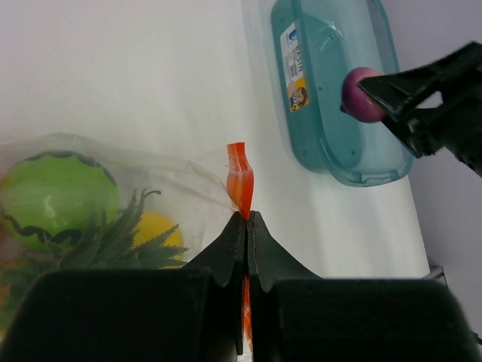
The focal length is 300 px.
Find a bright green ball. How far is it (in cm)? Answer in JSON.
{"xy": [54, 191], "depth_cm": 24.5}
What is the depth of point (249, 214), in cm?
13.5
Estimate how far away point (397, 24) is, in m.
0.676
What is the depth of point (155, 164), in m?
0.340
